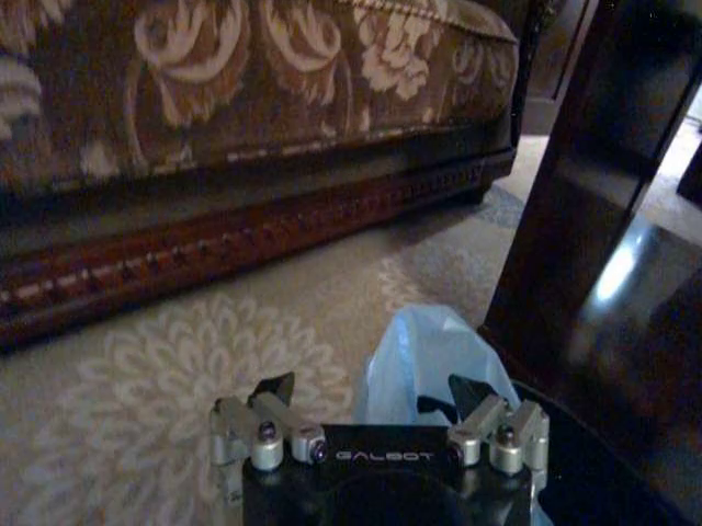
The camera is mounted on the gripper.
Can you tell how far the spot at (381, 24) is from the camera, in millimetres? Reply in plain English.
Seen from the camera, the spot at (381, 24) lies at a depth of 603 millimetres.
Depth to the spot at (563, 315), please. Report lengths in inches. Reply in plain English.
The estimated depth of the spot at (563, 315) from the camera is 23.7 inches.
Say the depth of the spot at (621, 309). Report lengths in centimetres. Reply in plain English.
In this image, the depth of the spot at (621, 309) is roughly 54.4 centimetres.
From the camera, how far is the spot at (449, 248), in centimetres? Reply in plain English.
The distance between the lens and the spot at (449, 248) is 107.7 centimetres.
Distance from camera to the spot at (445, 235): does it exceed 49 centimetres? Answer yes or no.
yes
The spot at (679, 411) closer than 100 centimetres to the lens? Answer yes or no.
yes
